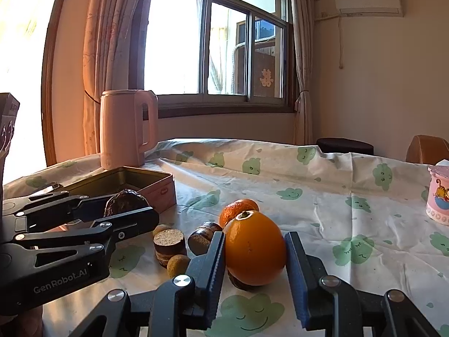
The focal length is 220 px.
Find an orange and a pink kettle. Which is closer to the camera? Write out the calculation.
Orange: at (254, 240), depth ≈ 10.3 cm
Pink kettle: at (122, 143), depth ≈ 51.3 cm
Depths: 10.3 < 51.3
Closer: orange
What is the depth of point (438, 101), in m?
1.60
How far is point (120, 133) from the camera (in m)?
0.50
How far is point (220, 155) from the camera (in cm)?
53.7
